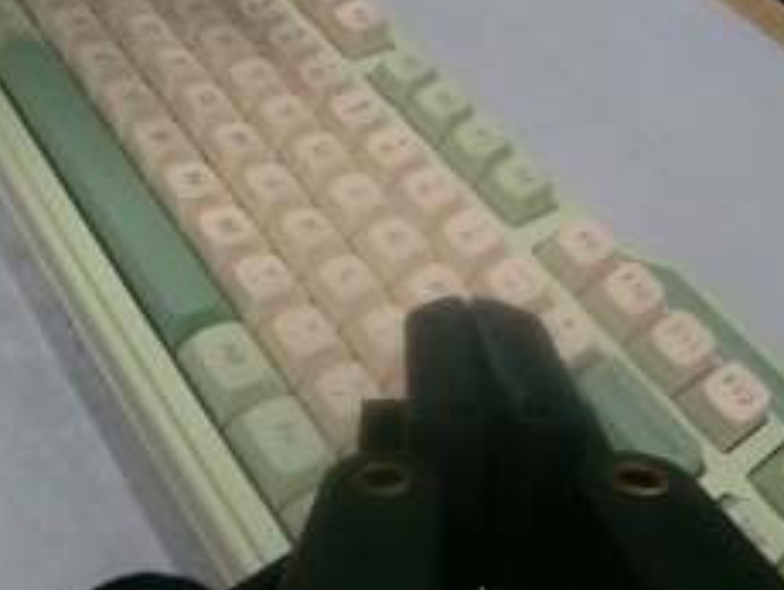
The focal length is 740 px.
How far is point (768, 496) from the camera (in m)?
0.180
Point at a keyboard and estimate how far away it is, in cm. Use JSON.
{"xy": [267, 182], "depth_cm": 20.4}
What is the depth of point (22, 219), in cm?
20.4
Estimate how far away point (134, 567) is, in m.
0.166
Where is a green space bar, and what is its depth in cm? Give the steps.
Position in the image: (182, 298)
Endpoints: (79, 205), (134, 170)
Size in pixels = sqrt((134 - 79)^2 + (205 - 170)^2) = 65 px
Physical size: about 1.7 cm
Distance = focal length * physical size / size in pixels = 740 * 1.7 / 65 = 19.4 cm
